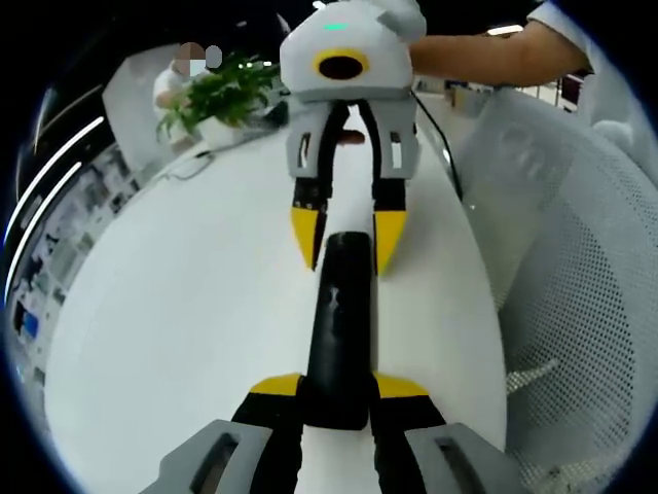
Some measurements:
Question: Between the white table near (x=175, y=309) and the black remote control near (x=337, y=340), what's the distance in millimetres?
Answer: 183 mm.

Question: Ranking the black remote control near (x=337, y=340) and the white table near (x=175, y=309) by distance from the camera, which comes out farther?
Answer: The white table.

Question: From where the camera stands, is the spot at pixel (x=281, y=174) or the spot at pixel (x=279, y=128) closer?
Answer: The spot at pixel (x=281, y=174).

Question: Depth reading at the spot at pixel (x=319, y=344) in millimetres?
Answer: 127 mm.

Question: What's the difference between how far the spot at pixel (x=167, y=293) is and how far the spot at pixel (x=377, y=183) is from the camera in millimetres?
Answer: 56 mm.

